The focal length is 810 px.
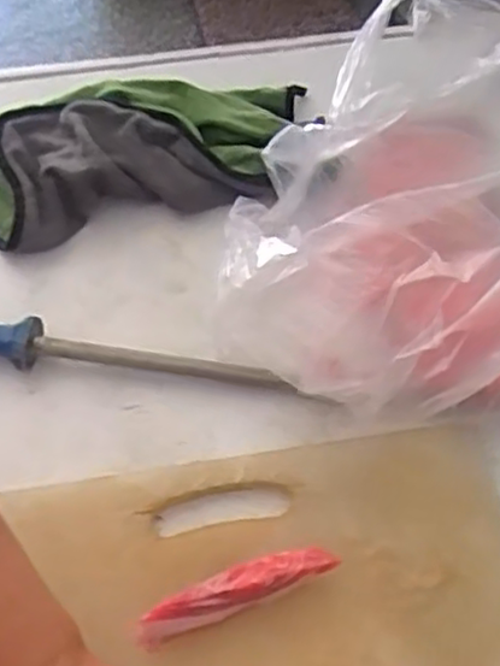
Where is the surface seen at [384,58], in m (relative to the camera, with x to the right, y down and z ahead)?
(0.127, -0.255, 0.757)

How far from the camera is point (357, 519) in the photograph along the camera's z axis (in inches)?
19.60

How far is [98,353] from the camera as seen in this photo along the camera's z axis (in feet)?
1.879

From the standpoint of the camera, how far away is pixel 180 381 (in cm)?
56.6

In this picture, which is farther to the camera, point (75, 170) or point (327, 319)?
point (75, 170)

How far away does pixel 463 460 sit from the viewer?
1.660ft

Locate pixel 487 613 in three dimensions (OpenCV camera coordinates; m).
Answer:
(0.140, 0.165, 0.459)

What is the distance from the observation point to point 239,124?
663 mm

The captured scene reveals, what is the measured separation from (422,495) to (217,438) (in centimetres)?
13.9

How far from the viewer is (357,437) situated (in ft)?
1.731

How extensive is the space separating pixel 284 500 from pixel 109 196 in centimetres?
28.8

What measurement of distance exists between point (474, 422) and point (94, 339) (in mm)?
266

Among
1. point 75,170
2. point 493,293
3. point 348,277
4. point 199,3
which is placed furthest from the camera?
point 199,3

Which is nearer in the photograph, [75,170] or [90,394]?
[90,394]

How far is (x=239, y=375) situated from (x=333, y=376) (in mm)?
74

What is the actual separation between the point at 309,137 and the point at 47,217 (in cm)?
21.2

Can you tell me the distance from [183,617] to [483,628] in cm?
17.3

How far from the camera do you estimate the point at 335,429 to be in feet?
1.747

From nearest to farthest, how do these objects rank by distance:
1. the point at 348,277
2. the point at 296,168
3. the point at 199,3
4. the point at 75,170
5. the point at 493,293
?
the point at 493,293, the point at 348,277, the point at 296,168, the point at 75,170, the point at 199,3

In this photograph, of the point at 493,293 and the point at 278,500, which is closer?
the point at 493,293

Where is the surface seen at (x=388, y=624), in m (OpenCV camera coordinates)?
(0.081, 0.170, 0.461)

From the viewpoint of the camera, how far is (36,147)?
67.3 centimetres

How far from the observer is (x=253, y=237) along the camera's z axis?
552 mm
